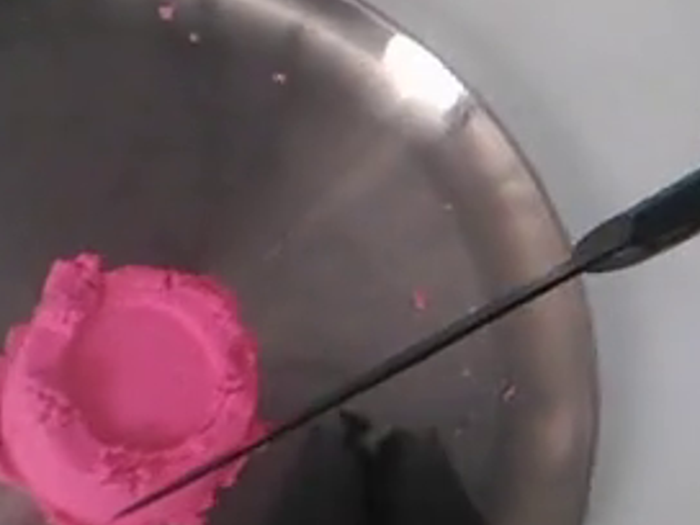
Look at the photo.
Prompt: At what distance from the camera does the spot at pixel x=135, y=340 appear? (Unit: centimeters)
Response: ~33 cm

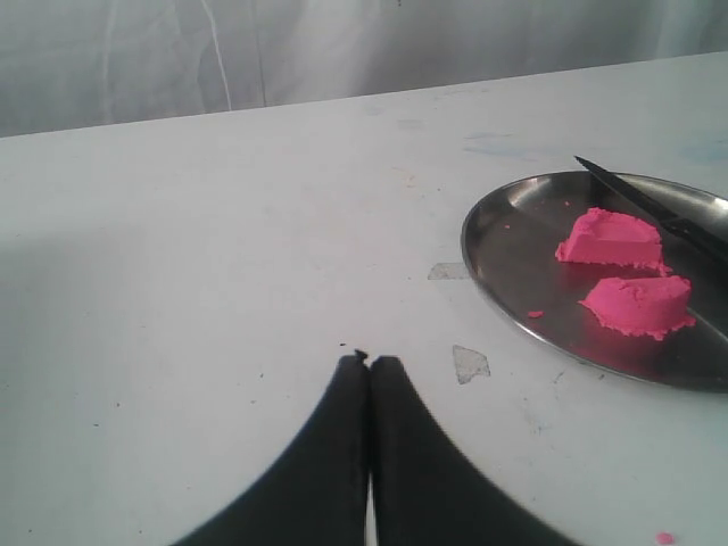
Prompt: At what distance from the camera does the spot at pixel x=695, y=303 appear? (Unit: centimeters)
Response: ~38 cm

